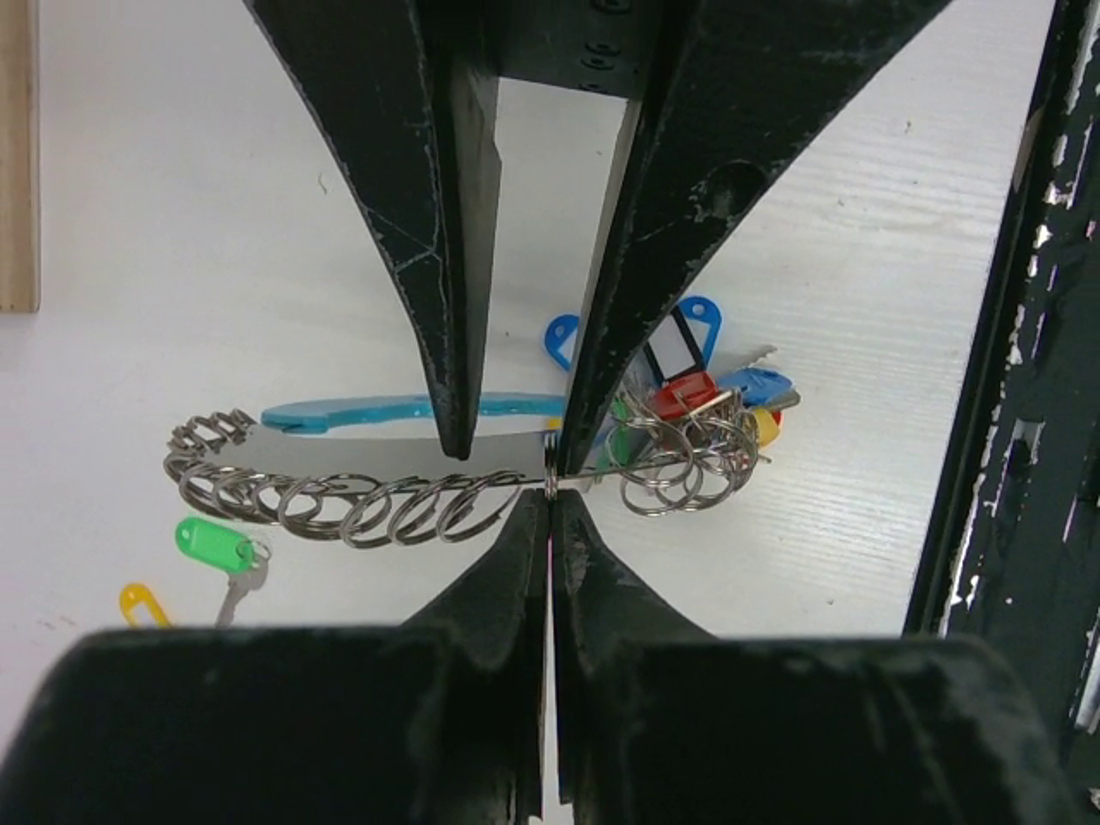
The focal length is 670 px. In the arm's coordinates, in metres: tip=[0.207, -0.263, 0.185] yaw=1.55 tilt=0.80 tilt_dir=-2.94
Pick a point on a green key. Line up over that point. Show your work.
Green key: pixel (215, 545)
Where the gripper would land: (632, 416)
Error right in the picture ~ -0.222 m
Error up in the picture ~ -0.073 m
Picture right, in the arm's axes = (cos(yaw), sin(yaw)) = (cos(1.55), sin(1.55)) = (0.021, 1.000)
Picture up, in the arm's axes = (-sin(yaw), cos(yaw)) = (-1.000, 0.021)
Move = error right * picture right + error up * picture up = -0.222 * (0.021, 1.000) + (-0.073) * (-1.000, 0.021) = (0.068, -0.224) m
Goal = tip + move = (0.207, -0.263) + (0.068, -0.224) = (0.275, -0.487) m
Length of the move = sqrt(0.068**2 + (-0.224)**2) = 0.234 m
Lined up before the move (within 0.02 m)? 0.234 >= 0.02, so no
